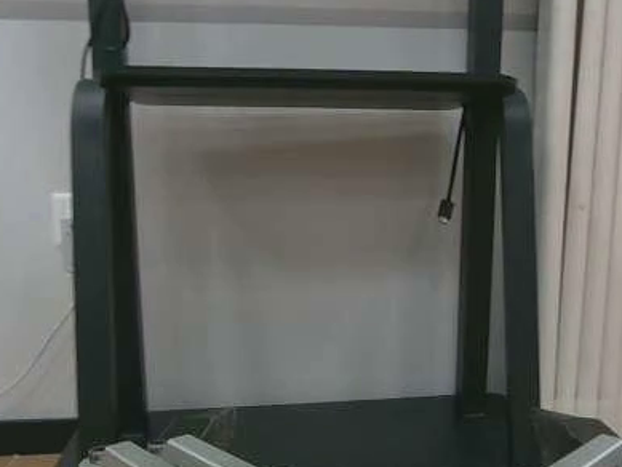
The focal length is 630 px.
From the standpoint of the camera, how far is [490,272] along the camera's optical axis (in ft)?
3.07

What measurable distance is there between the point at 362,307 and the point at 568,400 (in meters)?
0.36

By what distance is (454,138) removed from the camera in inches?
40.44

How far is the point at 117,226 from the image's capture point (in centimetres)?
87.6

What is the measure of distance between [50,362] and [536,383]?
2.507ft

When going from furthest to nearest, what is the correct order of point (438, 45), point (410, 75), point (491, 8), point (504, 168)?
1. point (438, 45)
2. point (491, 8)
3. point (504, 168)
4. point (410, 75)

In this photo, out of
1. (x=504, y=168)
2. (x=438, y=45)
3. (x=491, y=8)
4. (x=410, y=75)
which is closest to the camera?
(x=410, y=75)

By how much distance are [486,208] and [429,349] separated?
287 millimetres

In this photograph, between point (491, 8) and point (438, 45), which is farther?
point (438, 45)

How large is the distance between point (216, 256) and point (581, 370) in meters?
0.60

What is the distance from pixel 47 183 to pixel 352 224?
1.585 ft

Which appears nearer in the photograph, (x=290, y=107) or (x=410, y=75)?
(x=410, y=75)

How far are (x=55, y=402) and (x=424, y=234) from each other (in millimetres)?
676

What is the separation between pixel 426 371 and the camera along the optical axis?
3.534ft

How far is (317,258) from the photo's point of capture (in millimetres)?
1042

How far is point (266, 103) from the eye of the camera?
2.883ft

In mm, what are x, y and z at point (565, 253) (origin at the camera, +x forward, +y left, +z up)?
(919, -383, -30)

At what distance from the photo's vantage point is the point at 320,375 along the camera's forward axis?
1.07 metres

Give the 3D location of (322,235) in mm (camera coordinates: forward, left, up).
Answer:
(1037, -19, -5)

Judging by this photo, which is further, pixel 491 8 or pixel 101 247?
pixel 491 8

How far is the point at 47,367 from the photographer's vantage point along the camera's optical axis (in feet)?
3.42

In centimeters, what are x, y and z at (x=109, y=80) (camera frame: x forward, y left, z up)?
(71.6, 22.1, 16.7)

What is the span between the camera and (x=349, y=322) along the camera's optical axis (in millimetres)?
1059
